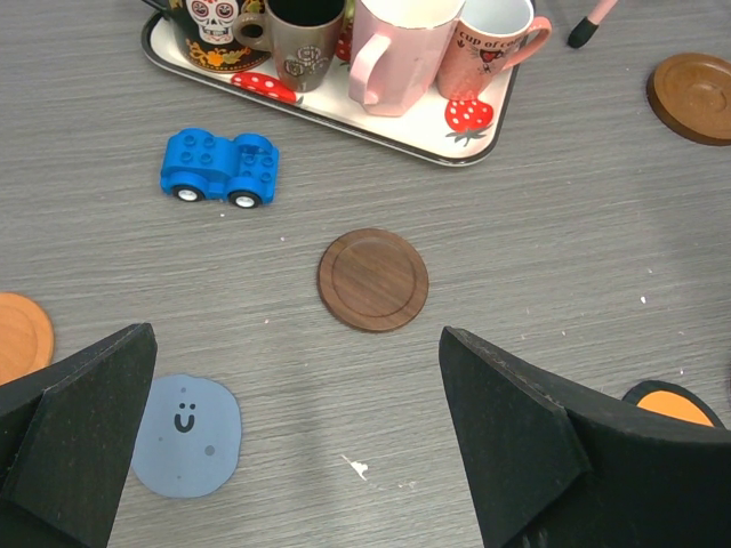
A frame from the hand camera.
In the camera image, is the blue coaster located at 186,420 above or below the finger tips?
below
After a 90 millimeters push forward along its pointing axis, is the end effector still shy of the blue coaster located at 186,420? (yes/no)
no
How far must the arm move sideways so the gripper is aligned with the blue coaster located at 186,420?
left 82 millimeters
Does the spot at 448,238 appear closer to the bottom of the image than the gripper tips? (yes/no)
no
